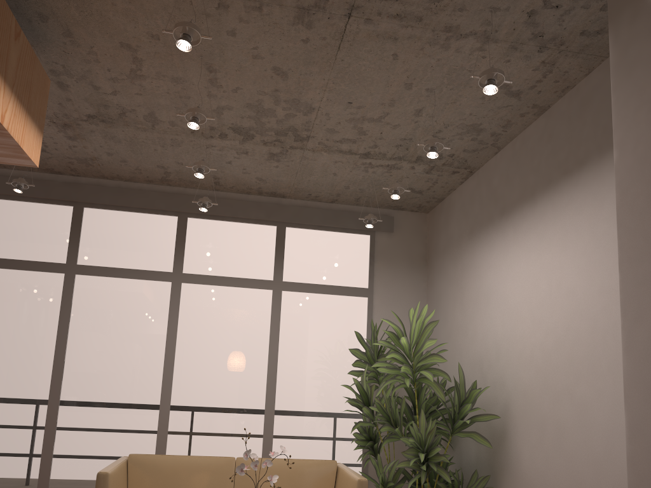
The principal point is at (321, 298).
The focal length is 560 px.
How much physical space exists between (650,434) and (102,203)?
521 cm

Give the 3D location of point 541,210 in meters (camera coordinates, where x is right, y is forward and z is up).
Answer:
(1.54, 3.92, 0.62)

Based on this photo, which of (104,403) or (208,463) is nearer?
(208,463)

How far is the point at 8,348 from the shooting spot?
17.4ft

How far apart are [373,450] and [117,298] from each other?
2.88 metres

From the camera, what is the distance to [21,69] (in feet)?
9.98

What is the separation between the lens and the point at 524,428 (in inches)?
155

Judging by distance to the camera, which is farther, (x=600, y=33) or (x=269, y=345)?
(x=269, y=345)

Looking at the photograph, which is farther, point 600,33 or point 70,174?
point 70,174

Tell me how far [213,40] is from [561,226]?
8.12ft

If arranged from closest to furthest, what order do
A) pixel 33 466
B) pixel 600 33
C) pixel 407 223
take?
pixel 600 33 < pixel 33 466 < pixel 407 223

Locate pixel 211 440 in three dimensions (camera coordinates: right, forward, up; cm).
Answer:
(-108, 548, -138)

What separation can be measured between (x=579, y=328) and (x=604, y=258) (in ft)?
1.49

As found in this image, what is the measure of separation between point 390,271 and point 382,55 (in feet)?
9.67

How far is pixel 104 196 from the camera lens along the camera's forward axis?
564cm

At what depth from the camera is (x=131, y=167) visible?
5365mm

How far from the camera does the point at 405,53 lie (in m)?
3.37

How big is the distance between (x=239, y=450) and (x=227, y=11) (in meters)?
3.93

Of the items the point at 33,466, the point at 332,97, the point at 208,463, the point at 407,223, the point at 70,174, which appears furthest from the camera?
the point at 407,223

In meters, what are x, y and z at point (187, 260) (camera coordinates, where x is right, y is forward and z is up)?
(-1.36, 5.72, 0.39)

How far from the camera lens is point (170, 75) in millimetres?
3752

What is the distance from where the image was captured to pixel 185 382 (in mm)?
5529

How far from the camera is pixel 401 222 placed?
619 cm
